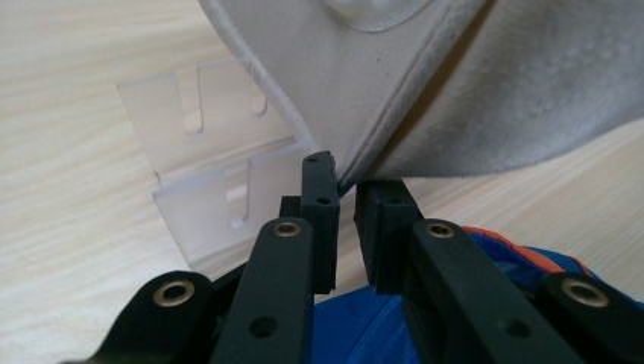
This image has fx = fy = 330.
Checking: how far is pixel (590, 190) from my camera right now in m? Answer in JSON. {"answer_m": 0.236}
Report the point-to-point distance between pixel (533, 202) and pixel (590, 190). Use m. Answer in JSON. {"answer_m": 0.052}
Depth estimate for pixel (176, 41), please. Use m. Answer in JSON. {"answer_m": 0.277}
